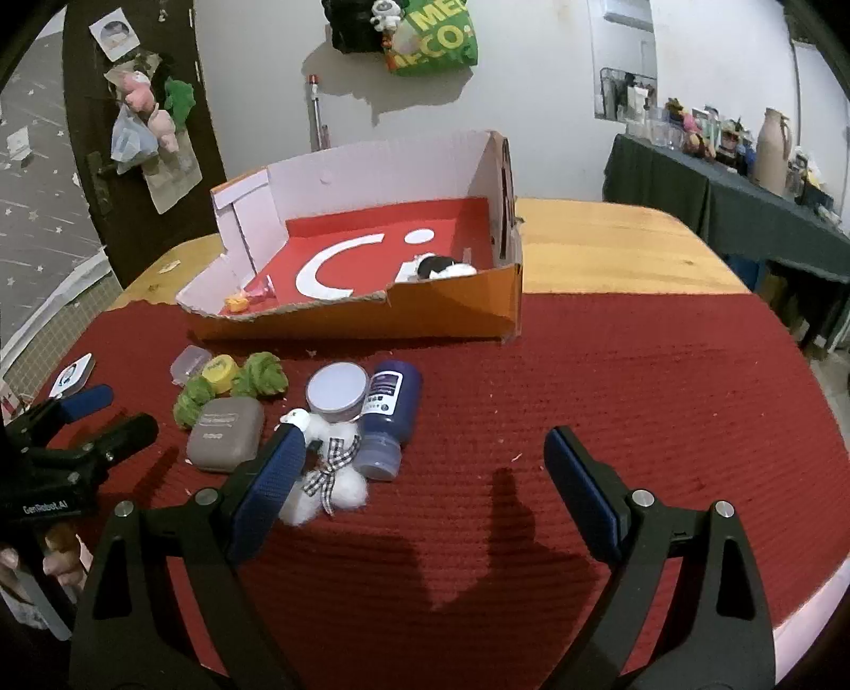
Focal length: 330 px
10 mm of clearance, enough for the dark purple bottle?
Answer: No
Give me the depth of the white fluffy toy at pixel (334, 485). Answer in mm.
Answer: Approx. 137 mm
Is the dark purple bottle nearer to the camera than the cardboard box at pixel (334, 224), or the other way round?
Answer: The dark purple bottle
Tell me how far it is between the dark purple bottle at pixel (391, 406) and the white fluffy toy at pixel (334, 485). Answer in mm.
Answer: Approx. 46 mm
